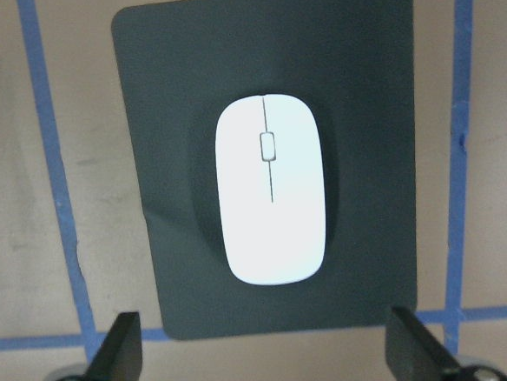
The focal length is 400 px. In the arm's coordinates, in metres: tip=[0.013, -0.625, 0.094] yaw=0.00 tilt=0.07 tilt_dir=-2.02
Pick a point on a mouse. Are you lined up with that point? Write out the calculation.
Mouse: pixel (268, 148)
Spot straight below the gripper: (256, 253)
Gap right in the image ≈ 0.007 m
Gap up in the image ≈ 0.061 m
Image right, in the arm's axes = (cos(yaw), sin(yaw)) = (cos(0.00), sin(0.00)) = (1.000, 0.000)
Image up, in the arm's axes = (-sin(yaw), cos(yaw)) = (0.000, 1.000)
Move = gap right · image right + gap up · image up = 0.007 · (1.000, 0.000) + 0.061 · (0.000, 1.000) = (0.007, 0.061) m
Target = tip + move = (0.013, -0.625) + (0.007, 0.061) = (0.020, -0.564) m
Length of the move = √(0.007² + 0.061²) = 0.061 m
Lined up (within 0.02 m)? 0.061 ≥ 0.02, so no
